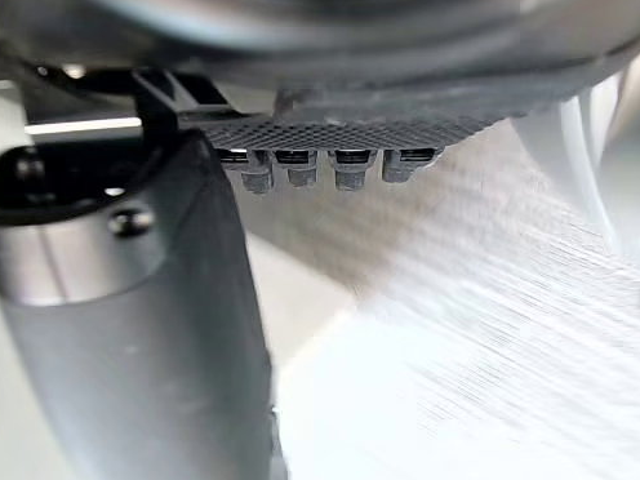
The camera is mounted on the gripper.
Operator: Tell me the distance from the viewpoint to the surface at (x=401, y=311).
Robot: 25.4 inches
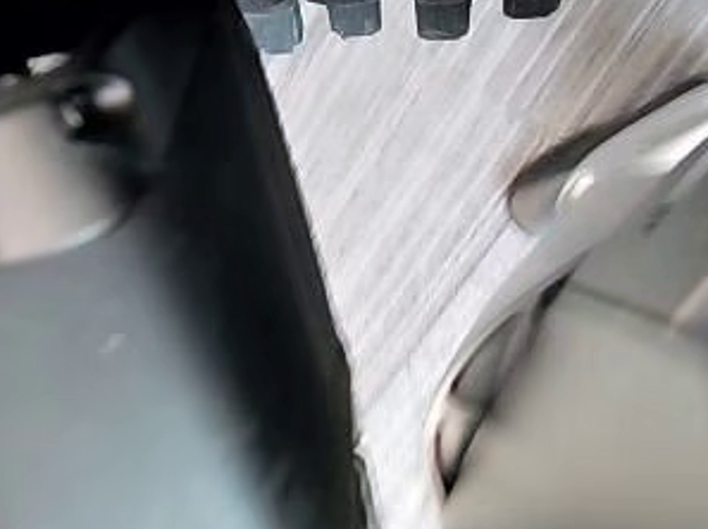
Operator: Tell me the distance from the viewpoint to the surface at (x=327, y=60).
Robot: 23.0 inches
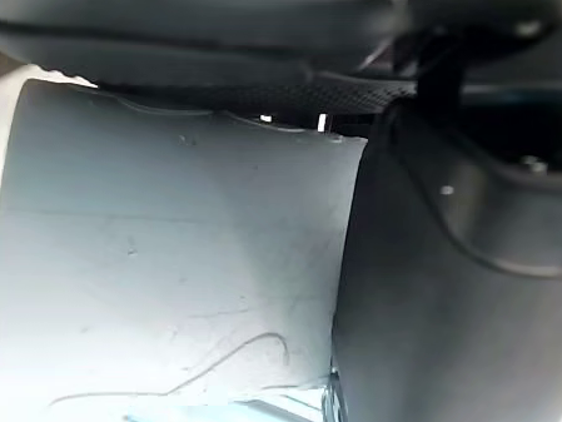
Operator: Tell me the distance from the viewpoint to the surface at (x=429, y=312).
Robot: 2.1 inches
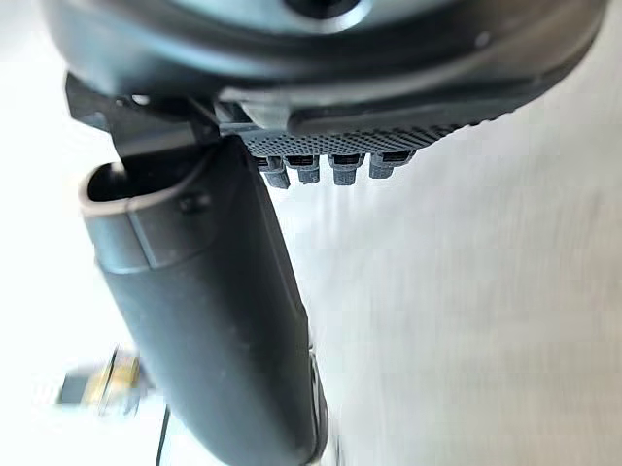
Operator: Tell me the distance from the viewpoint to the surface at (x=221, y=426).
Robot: 2.5 inches
